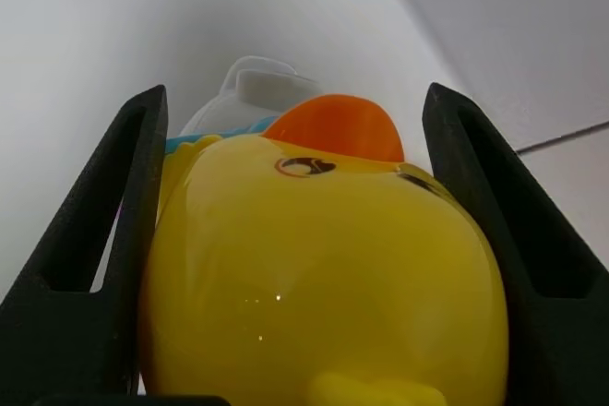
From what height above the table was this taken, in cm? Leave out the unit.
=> 31.7
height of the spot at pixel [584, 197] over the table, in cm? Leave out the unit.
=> 3.7
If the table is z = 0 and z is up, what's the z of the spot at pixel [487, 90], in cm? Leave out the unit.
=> 1.6
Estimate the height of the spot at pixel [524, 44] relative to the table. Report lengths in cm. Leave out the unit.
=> 6.0
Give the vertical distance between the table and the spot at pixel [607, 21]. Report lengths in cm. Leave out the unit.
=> 11.1
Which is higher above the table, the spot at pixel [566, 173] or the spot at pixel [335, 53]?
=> spot at pixel [566, 173]
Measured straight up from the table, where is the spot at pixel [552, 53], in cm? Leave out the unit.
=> 7.3
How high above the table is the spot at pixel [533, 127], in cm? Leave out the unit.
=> 3.2
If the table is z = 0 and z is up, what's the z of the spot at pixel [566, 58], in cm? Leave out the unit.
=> 7.9
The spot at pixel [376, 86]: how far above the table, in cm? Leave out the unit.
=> 0.0
